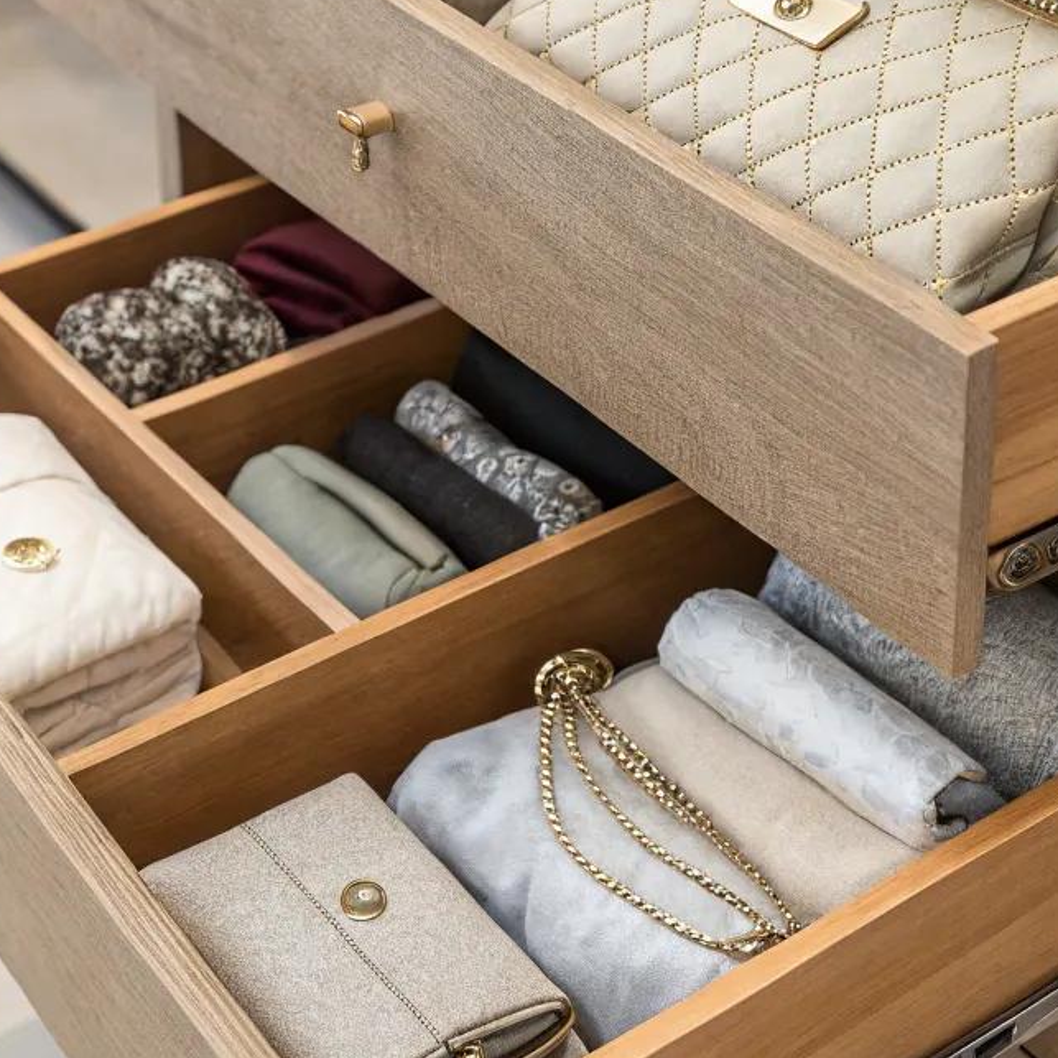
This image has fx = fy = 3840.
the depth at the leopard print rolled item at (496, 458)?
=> 1.78 m
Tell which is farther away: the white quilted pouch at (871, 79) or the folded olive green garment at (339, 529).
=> the folded olive green garment
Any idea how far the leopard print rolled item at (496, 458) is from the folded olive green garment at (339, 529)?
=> 0.08 m
